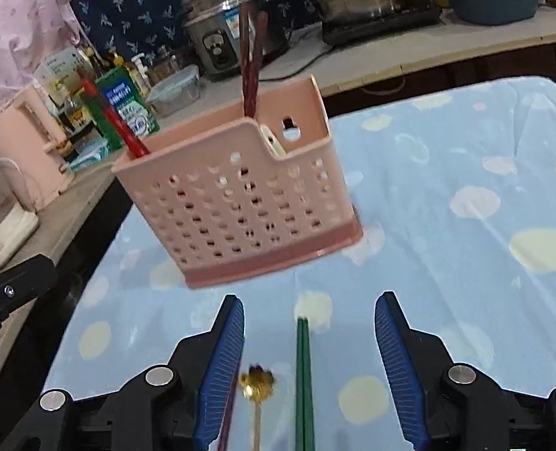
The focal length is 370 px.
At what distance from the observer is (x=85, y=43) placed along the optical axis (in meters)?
1.144

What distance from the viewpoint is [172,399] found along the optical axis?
0.074m

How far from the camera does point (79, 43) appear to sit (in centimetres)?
112.7

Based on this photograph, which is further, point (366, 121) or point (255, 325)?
point (366, 121)

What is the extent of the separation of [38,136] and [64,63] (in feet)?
1.835

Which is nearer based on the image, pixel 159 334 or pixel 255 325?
pixel 255 325

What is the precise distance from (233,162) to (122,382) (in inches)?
9.04

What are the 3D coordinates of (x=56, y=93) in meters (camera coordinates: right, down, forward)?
(-0.742, -0.426, 1.014)

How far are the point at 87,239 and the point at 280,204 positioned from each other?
59.5 centimetres

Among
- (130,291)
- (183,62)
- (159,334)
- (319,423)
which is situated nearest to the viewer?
(319,423)

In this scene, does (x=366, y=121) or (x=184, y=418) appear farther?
(x=366, y=121)

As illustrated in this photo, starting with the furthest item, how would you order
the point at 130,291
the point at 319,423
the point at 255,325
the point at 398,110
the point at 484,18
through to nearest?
the point at 484,18 → the point at 398,110 → the point at 130,291 → the point at 255,325 → the point at 319,423

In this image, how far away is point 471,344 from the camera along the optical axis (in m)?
0.214

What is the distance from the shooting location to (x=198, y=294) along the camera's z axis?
359 mm

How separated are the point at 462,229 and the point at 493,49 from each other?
1.431ft

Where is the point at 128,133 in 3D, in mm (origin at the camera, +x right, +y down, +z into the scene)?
(-141, -84, 321)

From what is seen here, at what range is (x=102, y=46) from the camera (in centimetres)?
116.2

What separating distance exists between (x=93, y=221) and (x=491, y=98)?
0.779 meters

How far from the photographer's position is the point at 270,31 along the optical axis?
879mm

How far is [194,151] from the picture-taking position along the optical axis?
0.900ft

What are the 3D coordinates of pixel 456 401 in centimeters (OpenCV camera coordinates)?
(3.8, 3.9, 6.7)

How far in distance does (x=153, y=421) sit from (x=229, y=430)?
208mm

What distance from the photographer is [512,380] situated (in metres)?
0.182
